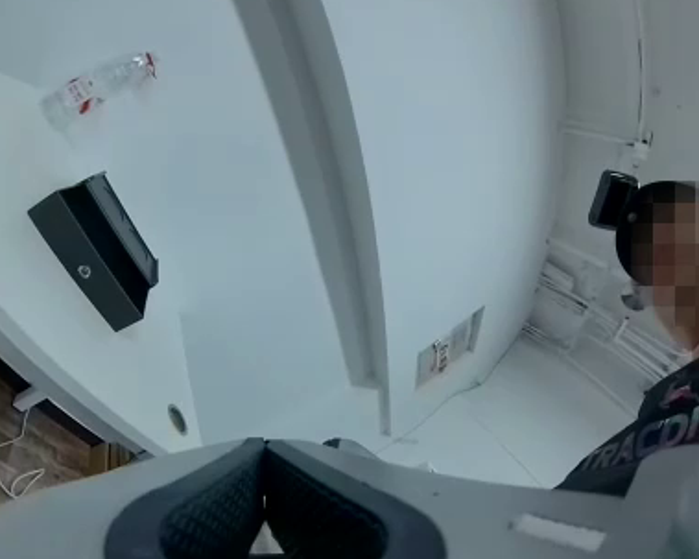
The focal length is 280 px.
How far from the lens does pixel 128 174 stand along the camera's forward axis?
56.2 centimetres

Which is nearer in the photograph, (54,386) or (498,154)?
(54,386)

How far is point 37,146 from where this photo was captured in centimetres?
28.2

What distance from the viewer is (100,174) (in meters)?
0.382

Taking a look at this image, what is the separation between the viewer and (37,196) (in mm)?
245

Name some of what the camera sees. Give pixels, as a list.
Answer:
- box [94,248]

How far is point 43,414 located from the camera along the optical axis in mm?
575

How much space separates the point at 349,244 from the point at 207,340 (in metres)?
0.659

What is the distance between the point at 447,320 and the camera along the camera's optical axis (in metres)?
1.543

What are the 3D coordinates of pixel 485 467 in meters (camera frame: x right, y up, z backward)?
(1.081, -1.308, -1.807)

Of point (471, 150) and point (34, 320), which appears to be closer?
point (34, 320)

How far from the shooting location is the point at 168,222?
26.78 inches

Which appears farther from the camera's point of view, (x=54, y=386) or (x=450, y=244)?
(x=450, y=244)

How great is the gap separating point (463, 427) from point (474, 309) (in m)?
1.034

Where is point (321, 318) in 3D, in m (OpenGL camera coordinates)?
(-0.115, -0.166, -1.198)

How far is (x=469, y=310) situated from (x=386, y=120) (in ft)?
4.001

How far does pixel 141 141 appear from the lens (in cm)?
55.3

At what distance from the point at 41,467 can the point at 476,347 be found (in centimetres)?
252.4
